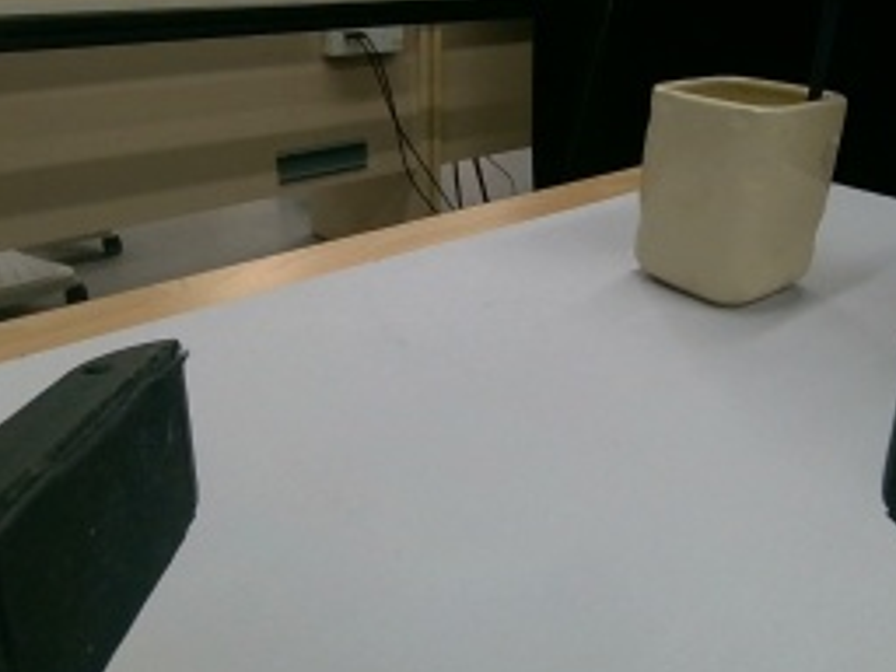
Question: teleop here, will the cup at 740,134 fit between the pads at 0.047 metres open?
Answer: Nope.

